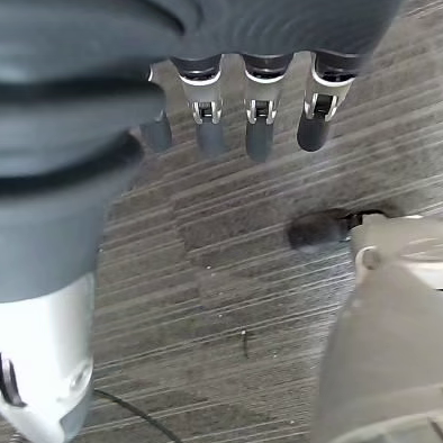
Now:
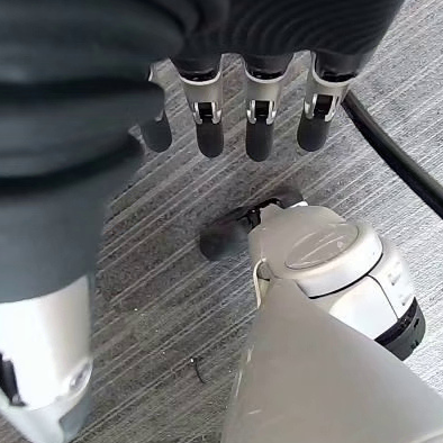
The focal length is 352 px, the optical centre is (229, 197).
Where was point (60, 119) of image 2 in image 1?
on the gripper
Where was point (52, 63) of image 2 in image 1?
on the gripper
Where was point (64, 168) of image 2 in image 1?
on the gripper
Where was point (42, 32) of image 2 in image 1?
on the gripper
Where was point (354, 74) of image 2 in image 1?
on the gripper
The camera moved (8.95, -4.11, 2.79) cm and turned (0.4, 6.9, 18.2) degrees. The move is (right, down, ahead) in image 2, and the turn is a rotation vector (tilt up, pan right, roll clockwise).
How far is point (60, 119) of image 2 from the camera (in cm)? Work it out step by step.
Same point in image 1: it moves with the camera, so can't triangulate
Depth by eye ≈ 5.1 cm
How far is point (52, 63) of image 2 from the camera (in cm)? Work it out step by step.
Same point in image 1: it moves with the camera, so can't triangulate
Depth by eye ≈ 4.8 cm
